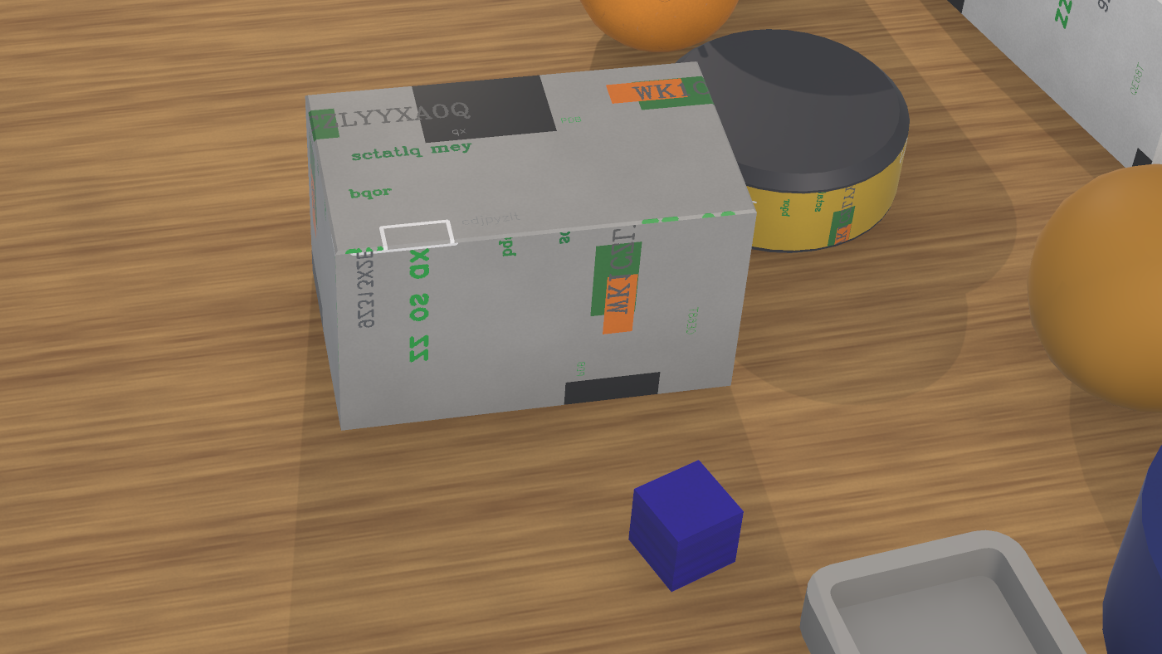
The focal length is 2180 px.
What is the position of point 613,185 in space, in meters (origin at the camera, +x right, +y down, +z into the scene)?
(0.010, -0.041, 0.636)

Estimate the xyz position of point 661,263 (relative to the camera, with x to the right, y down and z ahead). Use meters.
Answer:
(0.023, -0.019, 0.639)

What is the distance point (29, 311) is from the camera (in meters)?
0.691

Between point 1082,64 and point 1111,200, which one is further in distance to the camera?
point 1082,64

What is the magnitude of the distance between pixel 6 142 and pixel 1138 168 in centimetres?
37.7

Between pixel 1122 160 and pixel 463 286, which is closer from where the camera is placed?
pixel 463 286

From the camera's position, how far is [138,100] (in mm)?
768

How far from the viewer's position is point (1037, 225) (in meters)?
0.747

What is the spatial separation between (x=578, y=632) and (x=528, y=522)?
42 mm

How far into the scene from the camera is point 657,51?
0.794 metres

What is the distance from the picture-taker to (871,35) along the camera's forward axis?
0.819 m

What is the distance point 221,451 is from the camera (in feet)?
2.144

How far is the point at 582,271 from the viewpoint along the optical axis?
63.5cm

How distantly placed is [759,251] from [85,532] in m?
0.242

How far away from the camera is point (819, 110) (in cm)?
72.9

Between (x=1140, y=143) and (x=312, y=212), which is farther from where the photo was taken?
(x=1140, y=143)

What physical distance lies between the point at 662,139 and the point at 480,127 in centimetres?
5.5
